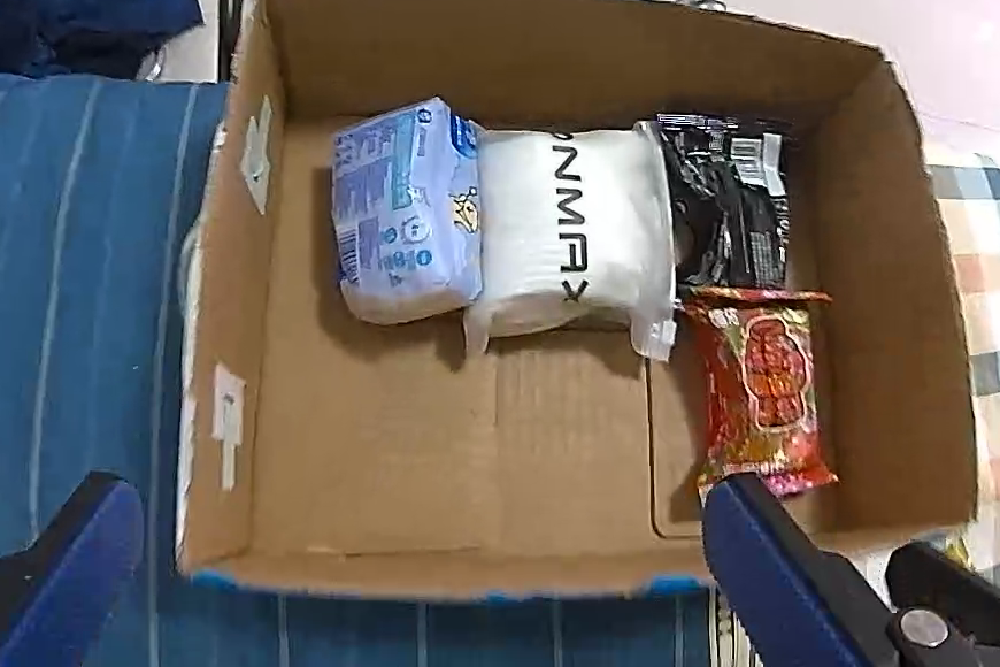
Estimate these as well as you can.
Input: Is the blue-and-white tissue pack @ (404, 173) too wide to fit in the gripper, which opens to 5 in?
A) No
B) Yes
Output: A
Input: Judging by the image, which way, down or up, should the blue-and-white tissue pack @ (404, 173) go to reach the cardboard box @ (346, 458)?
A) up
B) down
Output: B
